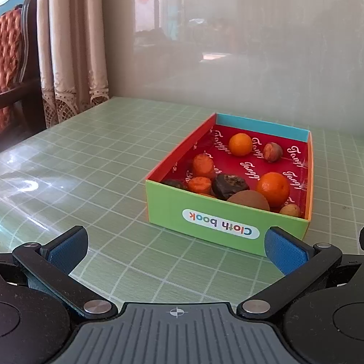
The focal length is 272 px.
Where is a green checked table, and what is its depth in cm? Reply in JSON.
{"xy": [69, 160], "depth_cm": 42.6}
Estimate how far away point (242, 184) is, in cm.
32.2
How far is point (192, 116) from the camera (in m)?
0.609
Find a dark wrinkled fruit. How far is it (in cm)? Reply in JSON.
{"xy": [230, 184], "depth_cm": 31.8}
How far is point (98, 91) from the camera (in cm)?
77.0
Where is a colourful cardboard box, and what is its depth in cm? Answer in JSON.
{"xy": [224, 221], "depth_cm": 24.9}
